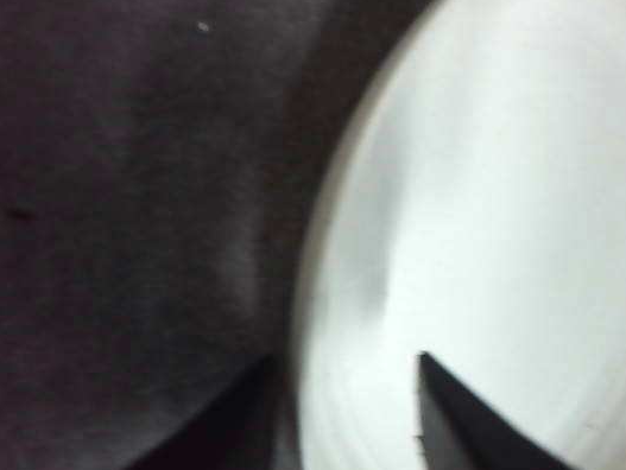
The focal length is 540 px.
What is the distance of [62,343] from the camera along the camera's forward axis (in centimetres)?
10.5

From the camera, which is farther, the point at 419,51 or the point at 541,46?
the point at 541,46

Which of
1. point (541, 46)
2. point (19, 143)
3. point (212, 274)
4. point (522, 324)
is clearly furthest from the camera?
point (522, 324)

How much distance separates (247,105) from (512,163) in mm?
76

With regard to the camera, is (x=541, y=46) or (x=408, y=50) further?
(x=541, y=46)

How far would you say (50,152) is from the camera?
0.098 meters

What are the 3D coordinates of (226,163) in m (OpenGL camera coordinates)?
(-0.018, 0.015, -0.114)

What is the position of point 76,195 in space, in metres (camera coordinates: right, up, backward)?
(-0.042, 0.007, -0.101)

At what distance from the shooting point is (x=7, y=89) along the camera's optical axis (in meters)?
0.093

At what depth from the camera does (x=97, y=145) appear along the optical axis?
0.331 feet

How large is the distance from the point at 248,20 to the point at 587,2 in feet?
0.334

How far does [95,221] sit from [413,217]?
7.0cm

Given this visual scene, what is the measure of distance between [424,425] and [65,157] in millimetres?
85

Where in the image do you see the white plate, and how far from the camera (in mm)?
[529, 228], 158 mm

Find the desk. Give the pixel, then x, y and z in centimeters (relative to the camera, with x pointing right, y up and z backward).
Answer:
(102, 192), at (-3.9, 0.8, -10.3)

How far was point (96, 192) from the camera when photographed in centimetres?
10.2

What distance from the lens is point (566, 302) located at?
0.585 ft

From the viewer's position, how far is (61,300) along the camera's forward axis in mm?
103

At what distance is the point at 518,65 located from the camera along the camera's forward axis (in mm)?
140
